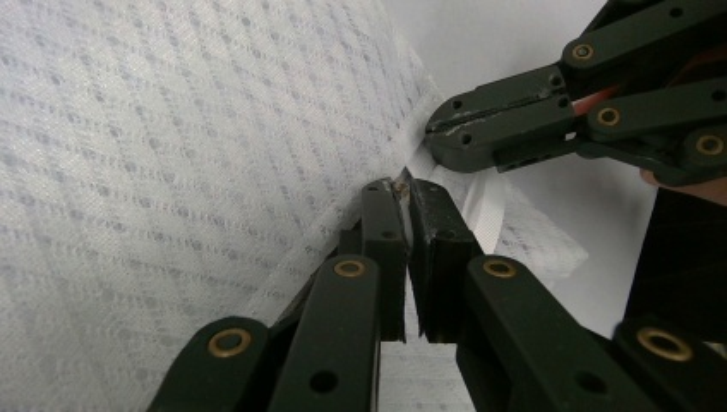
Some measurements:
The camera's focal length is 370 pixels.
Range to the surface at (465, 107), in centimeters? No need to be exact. From the lens, the surface at (465, 107) is about 12 cm away.
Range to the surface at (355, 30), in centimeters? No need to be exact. From the lens, the surface at (355, 30) is about 12 cm away.
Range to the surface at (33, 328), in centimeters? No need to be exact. From the lens, the surface at (33, 328) is about 7 cm away.
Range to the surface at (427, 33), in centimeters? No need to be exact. From the lens, the surface at (427, 33) is about 14 cm away.
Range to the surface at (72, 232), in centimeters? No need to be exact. From the lens, the surface at (72, 232) is about 7 cm away.
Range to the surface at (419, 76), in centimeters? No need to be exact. From the lens, the surface at (419, 76) is about 13 cm away.
